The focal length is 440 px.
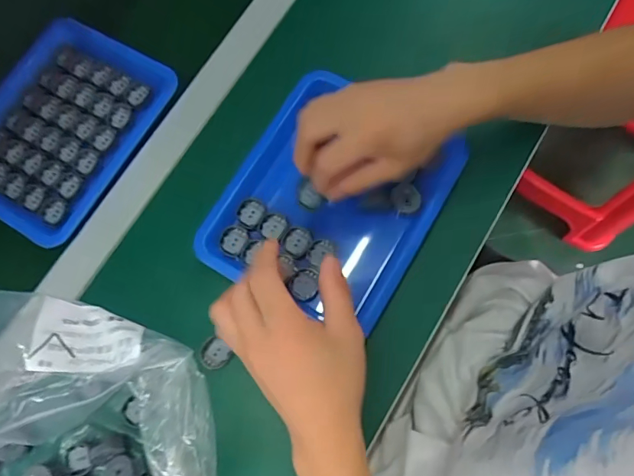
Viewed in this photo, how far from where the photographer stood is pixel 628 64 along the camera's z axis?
13.74 inches

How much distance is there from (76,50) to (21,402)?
391 millimetres

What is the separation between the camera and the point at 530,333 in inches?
16.61

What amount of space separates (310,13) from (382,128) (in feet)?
0.495

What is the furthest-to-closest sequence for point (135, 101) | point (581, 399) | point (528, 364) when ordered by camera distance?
point (135, 101), point (528, 364), point (581, 399)

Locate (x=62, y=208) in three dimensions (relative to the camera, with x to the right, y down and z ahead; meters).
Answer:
(-0.257, -0.030, 0.441)

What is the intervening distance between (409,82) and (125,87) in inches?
12.21

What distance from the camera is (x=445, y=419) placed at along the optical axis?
0.448 m

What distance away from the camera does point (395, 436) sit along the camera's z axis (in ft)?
1.600

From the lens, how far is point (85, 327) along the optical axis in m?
0.339

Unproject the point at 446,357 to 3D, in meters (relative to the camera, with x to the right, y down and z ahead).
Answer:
(0.135, 0.125, 0.470)

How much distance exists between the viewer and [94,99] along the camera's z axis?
470 millimetres

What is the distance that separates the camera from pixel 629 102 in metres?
0.365

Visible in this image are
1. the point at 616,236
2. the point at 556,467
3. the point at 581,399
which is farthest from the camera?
the point at 616,236

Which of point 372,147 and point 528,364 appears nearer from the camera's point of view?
point 372,147

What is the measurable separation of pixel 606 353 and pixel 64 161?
0.503 m

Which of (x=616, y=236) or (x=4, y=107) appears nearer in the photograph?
(x=4, y=107)

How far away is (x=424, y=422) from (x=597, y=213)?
2.262 feet

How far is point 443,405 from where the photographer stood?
1.484 feet

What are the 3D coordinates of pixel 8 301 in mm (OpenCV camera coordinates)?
(-217, 45, 306)

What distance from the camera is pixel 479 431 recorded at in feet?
1.193

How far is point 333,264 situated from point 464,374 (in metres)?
0.235

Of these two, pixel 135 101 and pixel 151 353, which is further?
pixel 135 101
